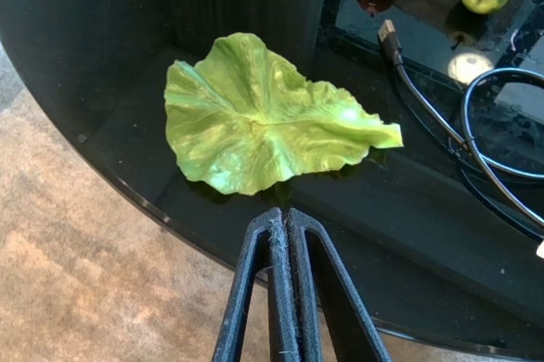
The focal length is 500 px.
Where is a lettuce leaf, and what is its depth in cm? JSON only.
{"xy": [256, 119], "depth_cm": 34.5}
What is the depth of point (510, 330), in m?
0.301
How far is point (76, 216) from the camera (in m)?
0.809
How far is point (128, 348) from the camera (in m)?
0.736
